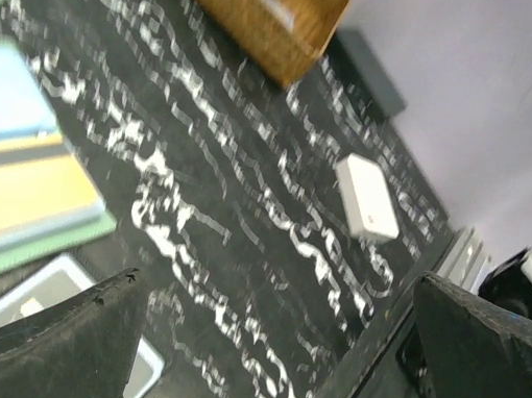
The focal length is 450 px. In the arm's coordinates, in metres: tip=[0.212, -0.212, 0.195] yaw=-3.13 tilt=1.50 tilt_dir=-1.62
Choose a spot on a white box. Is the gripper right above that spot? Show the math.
White box: pixel (369, 209)
Where the gripper would land: (68, 386)
Error right in the image: about 0.283 m
Error up in the image: about 0.253 m
Image right, in the arm's axes = (cos(yaw), sin(yaw)) = (cos(-3.13), sin(-3.13)) = (-1.000, -0.012)
Image up, in the arm's axes = (-sin(yaw), cos(yaw)) = (0.012, -1.000)
Move = error right * image right + error up * image up = 0.283 * (-1.000, -0.012) + 0.253 * (0.012, -1.000) = (-0.280, -0.256) m
Target = tip + move = (0.212, -0.212) + (-0.280, -0.256) = (-0.068, -0.468) m
Distance to move = sqrt((-0.280)^2 + (-0.256)^2) = 0.379 m
Lined up (within 0.02 m)? 0.379 >= 0.02, so no
